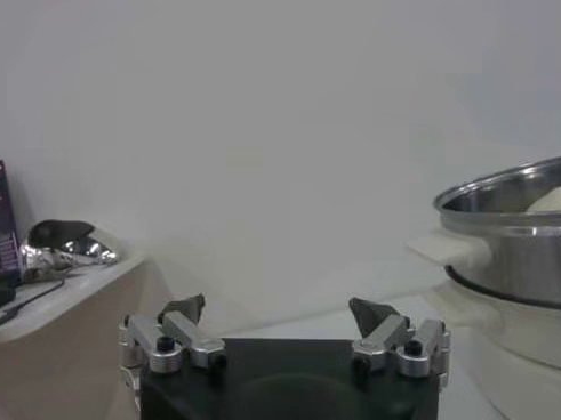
Could you estimate how far the steamer at column 549, row 247 is from the camera in m? A rough figure will do. Format: JSON
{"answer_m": 0.27}
How far into the scene is the point at column 422, row 231, counting from the camera in m? A rough figure will do. Format: JSON
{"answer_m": 0.70}
what is distance of the point at column 535, row 231 to the camera
(Unit: m) A rough figure will do. Format: JSON
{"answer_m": 0.28}
Say which is more distant from the camera: the point at column 336, row 43 or the point at column 553, row 219. Format: JSON
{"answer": "point at column 336, row 43"}
i need the depth for the point at column 323, row 146
(Unit: m) A rough figure will do. Format: JSON
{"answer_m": 0.69}
